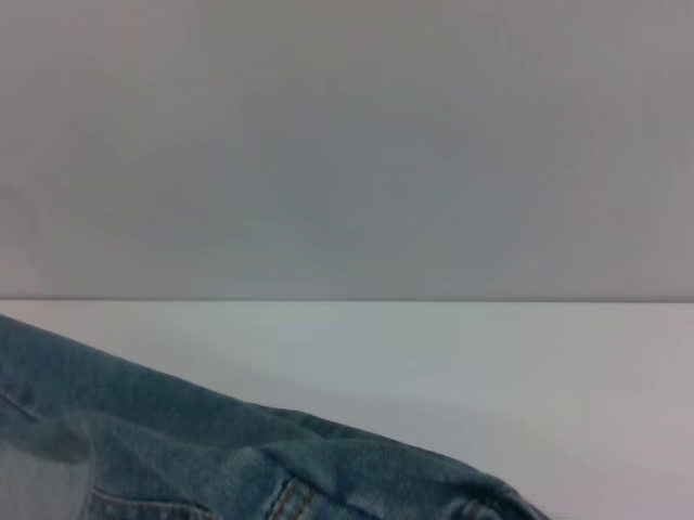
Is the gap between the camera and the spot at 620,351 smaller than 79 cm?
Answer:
yes
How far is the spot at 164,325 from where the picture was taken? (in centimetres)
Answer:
54.1 cm
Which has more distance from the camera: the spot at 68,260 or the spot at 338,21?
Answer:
the spot at 68,260
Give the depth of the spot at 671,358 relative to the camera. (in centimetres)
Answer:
32.6 cm
